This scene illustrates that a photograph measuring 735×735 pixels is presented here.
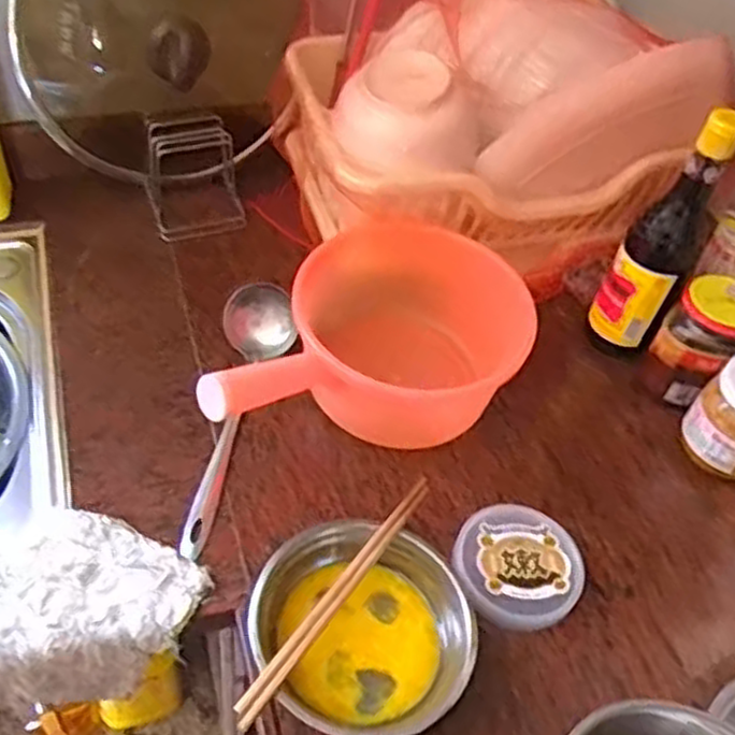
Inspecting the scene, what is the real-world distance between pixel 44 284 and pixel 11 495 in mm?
239

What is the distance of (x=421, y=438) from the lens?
71.1 centimetres

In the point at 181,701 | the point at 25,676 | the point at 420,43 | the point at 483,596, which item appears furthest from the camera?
the point at 181,701

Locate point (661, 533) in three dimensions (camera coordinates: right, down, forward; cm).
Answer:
(25.4, 14.5, 70.8)

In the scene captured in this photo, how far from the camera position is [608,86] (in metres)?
0.722

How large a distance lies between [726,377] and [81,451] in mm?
577

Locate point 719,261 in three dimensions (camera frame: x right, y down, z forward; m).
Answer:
(0.352, -0.106, 0.824)

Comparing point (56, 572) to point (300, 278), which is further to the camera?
point (300, 278)

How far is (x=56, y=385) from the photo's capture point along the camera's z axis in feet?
2.392

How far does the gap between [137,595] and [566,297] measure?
1.862ft

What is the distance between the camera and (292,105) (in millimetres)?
890

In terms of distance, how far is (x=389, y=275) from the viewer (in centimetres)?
74.3

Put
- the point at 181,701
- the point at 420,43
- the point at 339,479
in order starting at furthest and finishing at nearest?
the point at 181,701
the point at 420,43
the point at 339,479

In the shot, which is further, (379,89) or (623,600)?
(379,89)

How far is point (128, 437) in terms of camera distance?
695 millimetres

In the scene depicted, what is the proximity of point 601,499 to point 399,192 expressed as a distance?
13.09 inches

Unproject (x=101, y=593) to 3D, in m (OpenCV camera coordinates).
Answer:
(-0.208, 0.177, 0.603)

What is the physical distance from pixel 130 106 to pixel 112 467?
525 millimetres

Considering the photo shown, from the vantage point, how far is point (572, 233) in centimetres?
88.7

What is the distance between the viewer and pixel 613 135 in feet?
2.474

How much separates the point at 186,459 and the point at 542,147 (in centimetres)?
43.6

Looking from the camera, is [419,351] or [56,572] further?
[419,351]

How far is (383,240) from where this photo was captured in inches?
29.30
